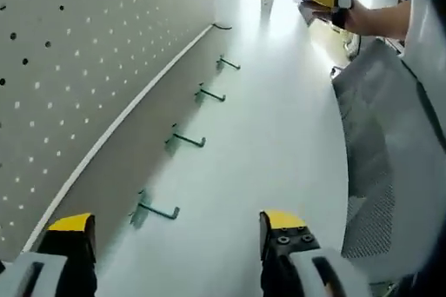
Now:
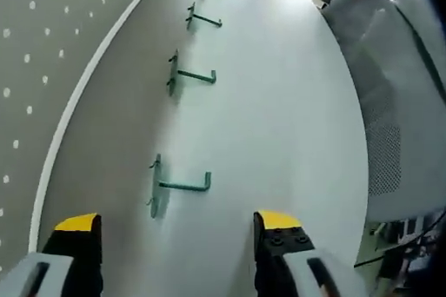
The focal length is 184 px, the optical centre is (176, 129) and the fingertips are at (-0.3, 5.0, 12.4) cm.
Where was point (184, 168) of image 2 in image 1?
[162, 201]
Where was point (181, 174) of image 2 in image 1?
[158, 203]
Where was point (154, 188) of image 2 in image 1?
[138, 206]
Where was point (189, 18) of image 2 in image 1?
[198, 93]
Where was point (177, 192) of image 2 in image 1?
[153, 214]
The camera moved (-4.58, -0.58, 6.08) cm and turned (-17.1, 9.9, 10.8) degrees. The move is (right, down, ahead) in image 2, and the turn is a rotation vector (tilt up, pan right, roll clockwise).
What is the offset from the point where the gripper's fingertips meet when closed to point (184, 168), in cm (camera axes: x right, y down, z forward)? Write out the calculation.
In image 1: (162, 201)
Lens distortion: small
Corrected for the turn = (162, 201) rotated by (17.1, -9.9, -10.8) degrees = (140, 148)
Disparity in x = 140 − 184 = -44 px
Pixels from centre = 140 − 176 = -36 px
Depth = (focal length × move right − pixels from centre × move ahead) ÷ disparity = (184 × (-4.58) − (-36) × 6.08) ÷ (-44) = (-842.72 − (-218.88)) ÷ (-44) = -623.84 ÷ (-44) = 14.2 cm
Right of the camera = (x − centre x) × depth ÷ focal length = (184 − 176) × 14.2 ÷ 184 = 0.6 cm
Down from the camera = (y − centre y) × depth ÷ focal length = (168 − 129) × 14.2 ÷ 184 = 3.0 cm
From the fingertips = (right, down, depth) − fingertips = (0.6, 3.0, 14.2) − (-0.3, 5.0, 12.4) = (0.9, -2.0, 1.8) cm
Between the fingers? no
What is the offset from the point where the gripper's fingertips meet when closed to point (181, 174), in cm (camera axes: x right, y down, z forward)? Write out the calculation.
In image 1: (158, 203)
Lens distortion: small
Corrected for the turn = (158, 203) rotated by (17.1, -9.9, -10.8) degrees = (136, 151)
Disparity in x = 136 − 181 = -45 px
Pixels from centre = 136 − 176 = -40 px
Depth = (focal length × move right − pixels from centre × move ahead) ÷ disparity = (184 × (-4.58) − (-40) × 6.08) ÷ (-45) = (-842.72 − (-243.2)) ÷ (-45) = -599.52 ÷ (-45) = 13.3 cm
Right of the camera = (x − centre x) × depth ÷ focal length = (181 − 176) × 13.3 ÷ 184 = 0.4 cm
Down from the camera = (y − centre y) × depth ÷ focal length = (174 − 129) × 13.3 ÷ 184 = 3.3 cm
From the fingertips = (right, down, depth) − fingertips = (0.4, 3.3, 13.3) − (-0.3, 5.0, 12.4) = (0.7, -1.7, 0.9) cm
Between the fingers? maybe
